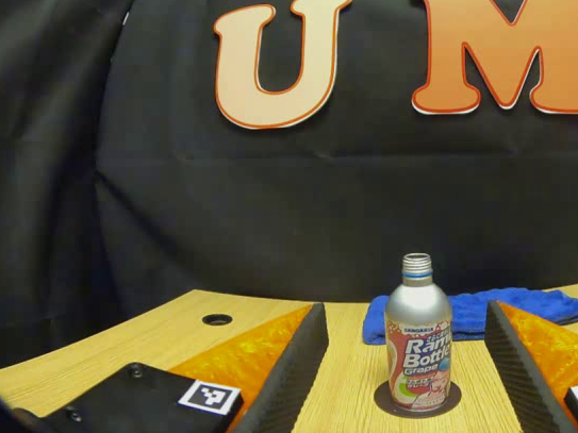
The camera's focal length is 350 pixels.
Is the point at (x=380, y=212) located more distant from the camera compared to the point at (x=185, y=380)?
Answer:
yes
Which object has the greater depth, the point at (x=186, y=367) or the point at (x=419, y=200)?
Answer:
the point at (x=419, y=200)
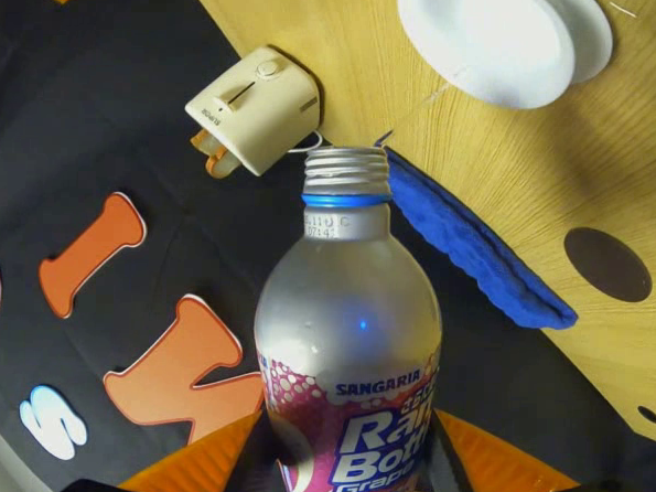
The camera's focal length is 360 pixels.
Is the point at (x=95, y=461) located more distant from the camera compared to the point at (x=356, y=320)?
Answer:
yes
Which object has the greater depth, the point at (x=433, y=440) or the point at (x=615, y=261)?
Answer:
the point at (x=615, y=261)
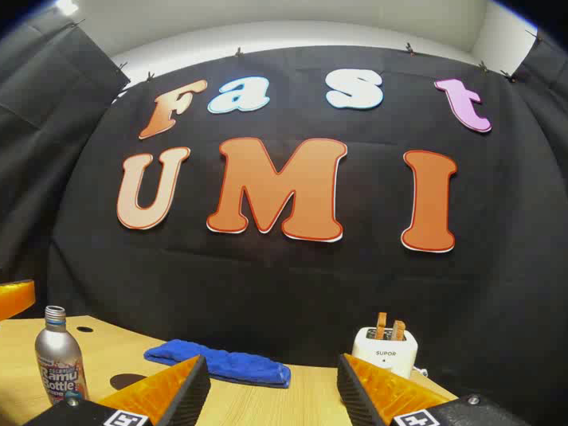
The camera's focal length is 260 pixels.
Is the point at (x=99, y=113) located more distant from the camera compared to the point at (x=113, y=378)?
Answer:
yes
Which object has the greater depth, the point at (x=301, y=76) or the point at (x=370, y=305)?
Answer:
the point at (x=301, y=76)
